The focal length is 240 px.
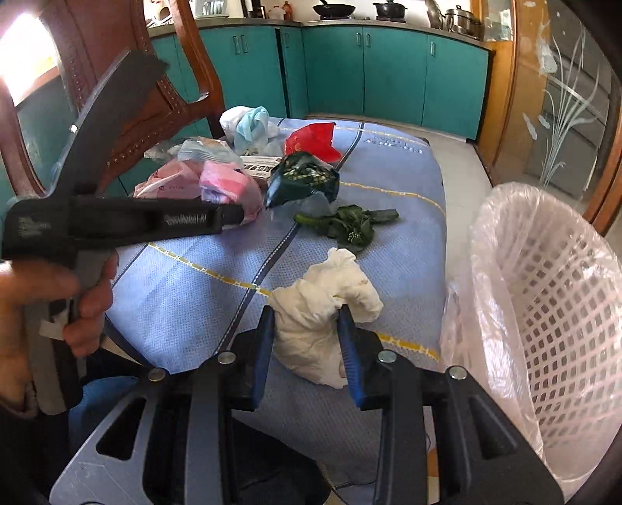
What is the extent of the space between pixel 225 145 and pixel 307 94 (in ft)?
5.264

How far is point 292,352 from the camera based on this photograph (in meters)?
0.112

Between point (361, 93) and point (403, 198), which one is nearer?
point (403, 198)

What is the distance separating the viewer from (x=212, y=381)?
0.061 m

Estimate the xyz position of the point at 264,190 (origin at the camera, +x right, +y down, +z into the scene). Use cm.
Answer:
(-4.8, -6.6, 25.2)

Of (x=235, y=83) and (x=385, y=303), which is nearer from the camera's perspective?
(x=385, y=303)

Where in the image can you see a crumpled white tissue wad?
(323, 311)

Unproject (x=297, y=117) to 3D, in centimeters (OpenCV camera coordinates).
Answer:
(-7.3, -93.1, 146.8)

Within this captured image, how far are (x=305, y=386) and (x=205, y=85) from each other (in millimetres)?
502

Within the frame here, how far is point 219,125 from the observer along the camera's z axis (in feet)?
1.341

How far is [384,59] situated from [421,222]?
1576mm

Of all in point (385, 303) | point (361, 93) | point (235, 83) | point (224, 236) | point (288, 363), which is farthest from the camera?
point (361, 93)

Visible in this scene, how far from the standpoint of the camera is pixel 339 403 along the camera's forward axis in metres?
0.116

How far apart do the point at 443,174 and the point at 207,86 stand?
1.144 metres

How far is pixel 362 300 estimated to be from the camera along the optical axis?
0.398ft

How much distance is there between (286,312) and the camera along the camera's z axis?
11.7 cm

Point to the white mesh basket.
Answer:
[552, 295]

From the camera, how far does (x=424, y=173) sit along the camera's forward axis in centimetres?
26.1

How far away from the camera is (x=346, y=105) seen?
1486 millimetres
